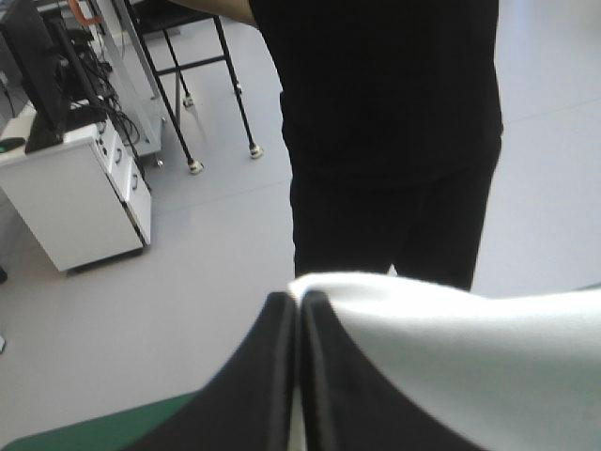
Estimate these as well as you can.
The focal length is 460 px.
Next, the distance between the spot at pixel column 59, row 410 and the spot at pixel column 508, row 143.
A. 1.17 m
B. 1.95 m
B.
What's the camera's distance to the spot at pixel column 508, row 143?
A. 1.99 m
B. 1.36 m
A.
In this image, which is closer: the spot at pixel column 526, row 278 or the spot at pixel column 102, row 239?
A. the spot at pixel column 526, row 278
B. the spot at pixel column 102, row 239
A.
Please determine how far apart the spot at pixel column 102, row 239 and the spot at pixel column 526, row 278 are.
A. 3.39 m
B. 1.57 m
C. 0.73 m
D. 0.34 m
B.
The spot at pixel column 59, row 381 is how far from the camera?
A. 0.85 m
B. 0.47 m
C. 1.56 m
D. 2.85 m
C.
